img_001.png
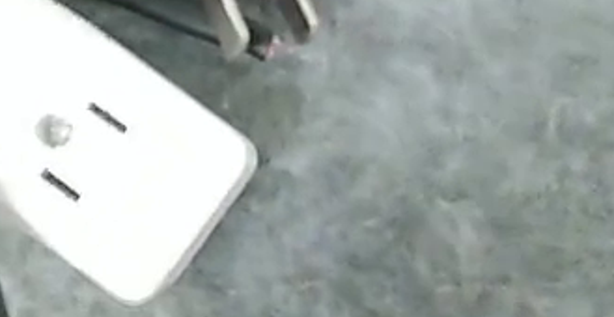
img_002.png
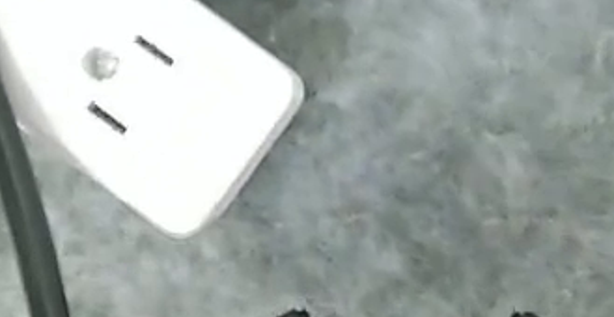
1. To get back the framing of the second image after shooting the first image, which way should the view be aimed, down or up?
down
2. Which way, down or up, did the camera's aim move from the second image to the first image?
up
